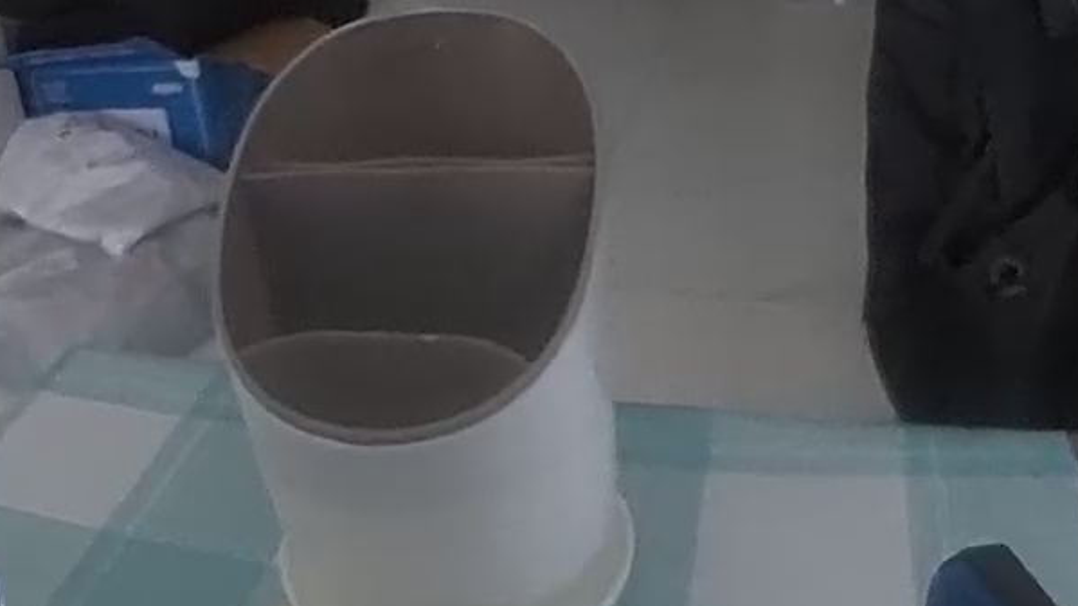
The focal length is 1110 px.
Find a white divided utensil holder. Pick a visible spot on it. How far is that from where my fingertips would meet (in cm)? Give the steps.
Where the fingertips would meet: at (482, 534), depth ≈ 12.9 cm
White divided utensil holder: at (414, 184), depth ≈ 32.0 cm
Ahead = object depth - fingertip depth = 32.0 - 12.9 = 19.1 cm
Right of the fingertips ≈ -1.8 cm
Down from the fingertips ≈ -4.9 cm
Straight-line distance = sqrt(ahead^2 + right^2 + down^2) = sqrt(19.1^2 + (-1.8)^2 + (-4.9)^2) = 19.8 cm
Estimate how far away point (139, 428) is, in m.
0.453
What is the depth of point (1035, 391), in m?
0.520
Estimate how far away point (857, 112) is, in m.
1.724
